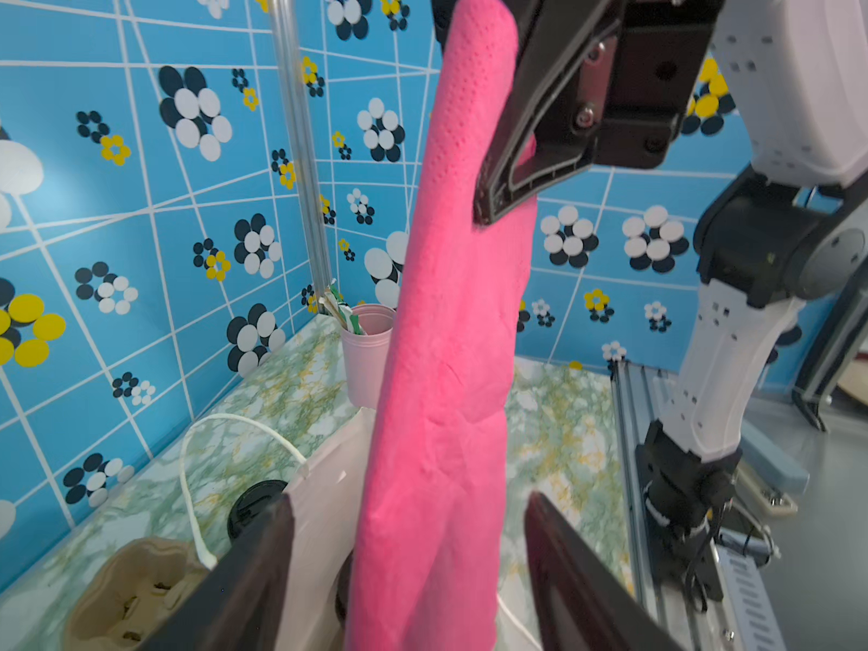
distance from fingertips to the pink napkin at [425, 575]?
About 2.6 centimeters from the pink napkin at [425, 575].

